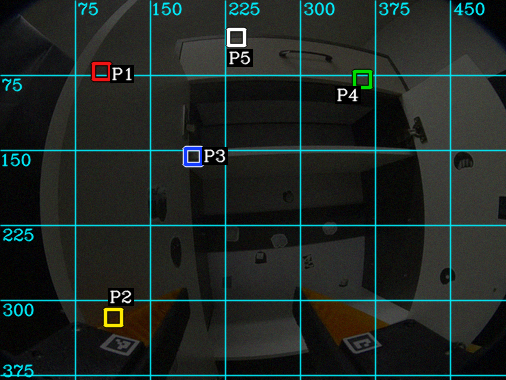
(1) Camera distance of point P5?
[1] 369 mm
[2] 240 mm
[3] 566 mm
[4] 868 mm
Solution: [1] 369 mm
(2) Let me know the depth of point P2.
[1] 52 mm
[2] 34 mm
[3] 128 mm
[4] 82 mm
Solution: [4] 82 mm
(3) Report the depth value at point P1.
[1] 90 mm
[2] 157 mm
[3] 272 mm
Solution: [1] 90 mm
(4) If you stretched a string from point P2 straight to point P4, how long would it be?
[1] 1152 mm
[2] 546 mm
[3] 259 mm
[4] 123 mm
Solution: [2] 546 mm
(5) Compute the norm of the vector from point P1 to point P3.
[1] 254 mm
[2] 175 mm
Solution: [1] 254 mm
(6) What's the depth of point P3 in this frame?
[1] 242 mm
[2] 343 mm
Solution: [2] 343 mm
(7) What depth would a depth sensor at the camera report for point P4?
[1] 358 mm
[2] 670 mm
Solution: [1] 358 mm
